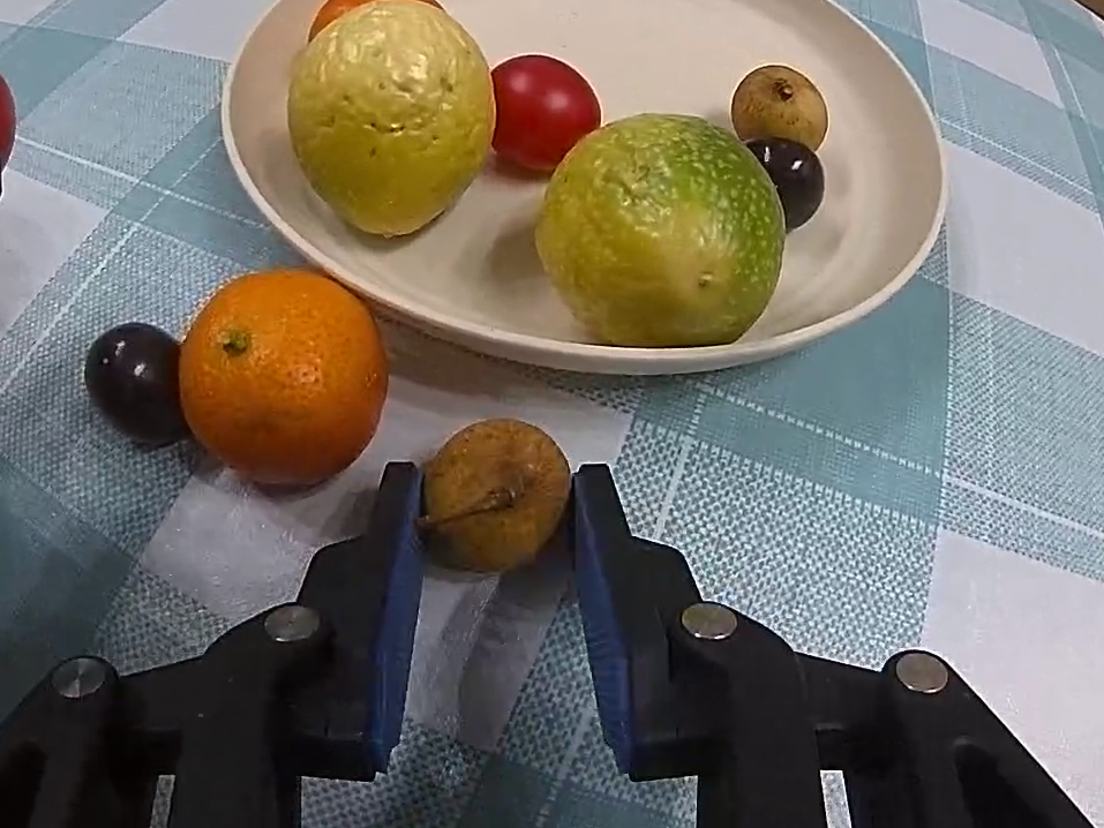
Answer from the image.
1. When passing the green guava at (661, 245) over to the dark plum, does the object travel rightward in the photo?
no
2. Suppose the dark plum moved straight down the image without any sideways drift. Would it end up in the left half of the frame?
yes
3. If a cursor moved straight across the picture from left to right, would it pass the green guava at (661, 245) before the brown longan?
no
